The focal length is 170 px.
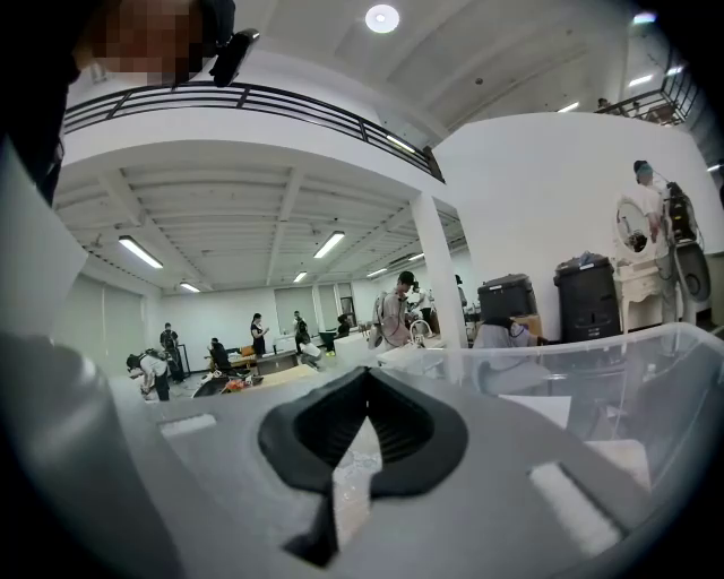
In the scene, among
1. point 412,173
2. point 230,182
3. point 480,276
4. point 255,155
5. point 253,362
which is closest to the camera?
point 255,155

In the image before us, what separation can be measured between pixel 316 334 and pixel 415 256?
3980 mm

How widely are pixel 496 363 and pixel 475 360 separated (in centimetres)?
4.7

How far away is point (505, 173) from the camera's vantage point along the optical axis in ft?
5.785

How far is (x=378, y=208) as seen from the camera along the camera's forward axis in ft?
8.648

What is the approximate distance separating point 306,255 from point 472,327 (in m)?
3.869

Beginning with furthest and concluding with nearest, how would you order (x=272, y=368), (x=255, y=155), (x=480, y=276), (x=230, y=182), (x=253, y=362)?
(x=253, y=362)
(x=272, y=368)
(x=480, y=276)
(x=230, y=182)
(x=255, y=155)

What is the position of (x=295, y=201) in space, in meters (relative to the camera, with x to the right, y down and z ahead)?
(-0.926, -1.074, 2.030)

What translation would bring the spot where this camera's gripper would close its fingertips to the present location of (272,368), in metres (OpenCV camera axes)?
(-1.763, 1.530, 2.683)

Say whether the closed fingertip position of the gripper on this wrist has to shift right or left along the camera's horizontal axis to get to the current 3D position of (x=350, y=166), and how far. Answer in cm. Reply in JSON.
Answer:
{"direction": "left", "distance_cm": 14.5}

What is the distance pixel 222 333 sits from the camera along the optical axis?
4.248 meters

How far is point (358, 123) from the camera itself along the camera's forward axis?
5.993ft

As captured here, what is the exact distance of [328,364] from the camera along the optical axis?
160.16 inches

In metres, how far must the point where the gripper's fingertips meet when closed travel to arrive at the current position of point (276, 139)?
1.635

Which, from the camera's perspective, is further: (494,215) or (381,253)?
(381,253)

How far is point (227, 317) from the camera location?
439.7 cm

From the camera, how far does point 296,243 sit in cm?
326.2

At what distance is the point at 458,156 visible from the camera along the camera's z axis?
7.443 feet

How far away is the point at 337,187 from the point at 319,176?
295 millimetres

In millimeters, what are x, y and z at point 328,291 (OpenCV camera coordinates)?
(-1235, 242, 5502)

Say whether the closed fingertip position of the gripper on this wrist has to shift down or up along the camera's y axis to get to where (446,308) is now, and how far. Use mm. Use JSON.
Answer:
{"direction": "down", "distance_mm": 225}

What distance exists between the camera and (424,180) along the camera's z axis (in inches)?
81.35

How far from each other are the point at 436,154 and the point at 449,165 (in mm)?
427

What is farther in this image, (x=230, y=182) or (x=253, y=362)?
(x=253, y=362)

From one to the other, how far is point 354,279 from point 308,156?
4.315 m

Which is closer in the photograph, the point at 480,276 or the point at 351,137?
the point at 351,137

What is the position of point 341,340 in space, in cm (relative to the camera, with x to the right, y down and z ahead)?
(-65.3, 147.1, 424.9)
